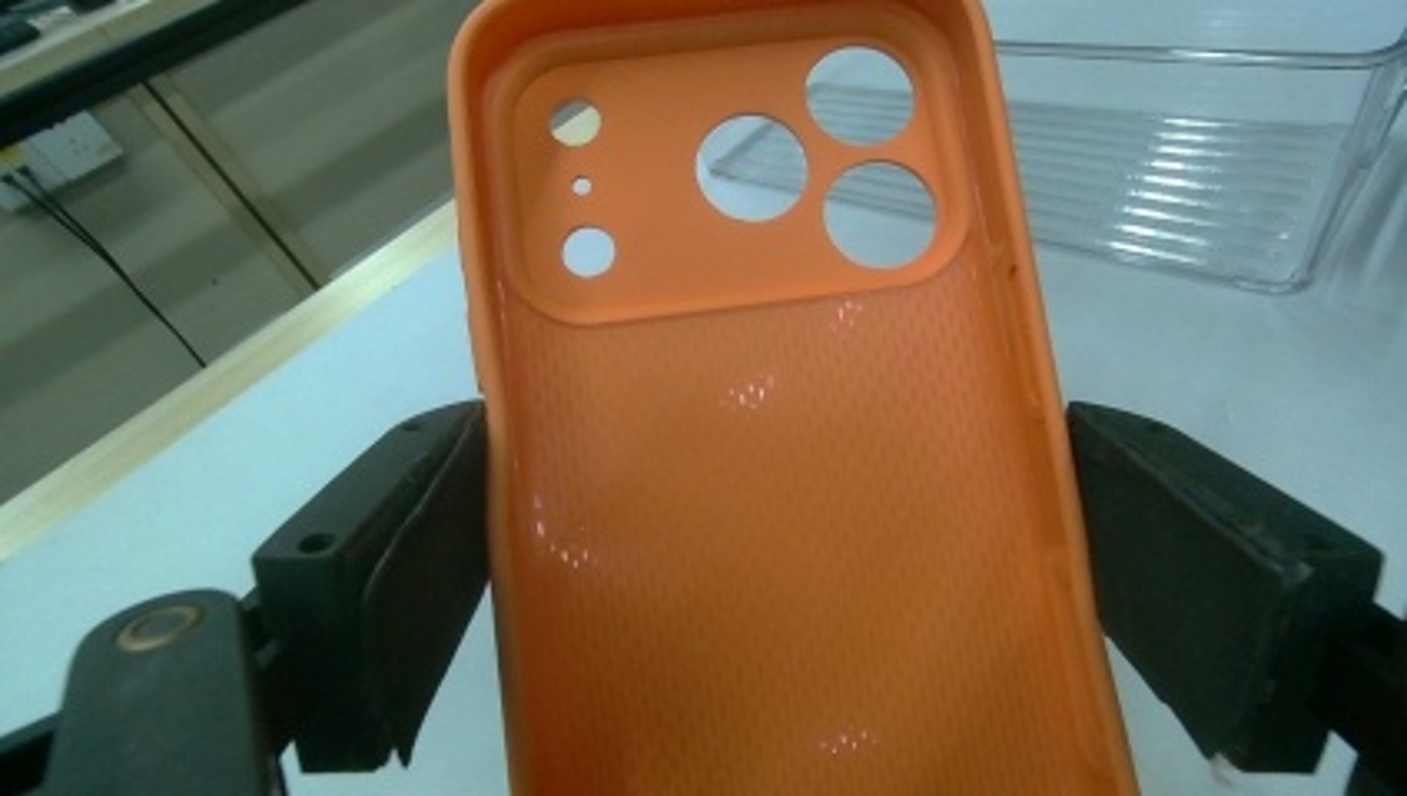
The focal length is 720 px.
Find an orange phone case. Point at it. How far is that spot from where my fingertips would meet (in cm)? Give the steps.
Where the fingertips would meet: pixel (765, 445), depth ≈ 11.4 cm
Orange phone case: pixel (794, 605), depth ≈ 8.9 cm
Ahead = object depth − fingertip depth = 8.9 − 11.4 = -2.5 cm
Right of the fingertips ≈ 0.2 cm
Down from the fingertips ≈ 1.8 cm
Straight-line distance = √(ahead² + right² + down²) = √((-2.5)² + 0.2² + 1.8²) = 3.1 cm
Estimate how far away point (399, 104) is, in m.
1.402
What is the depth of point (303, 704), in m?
0.060
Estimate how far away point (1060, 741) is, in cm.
8.5
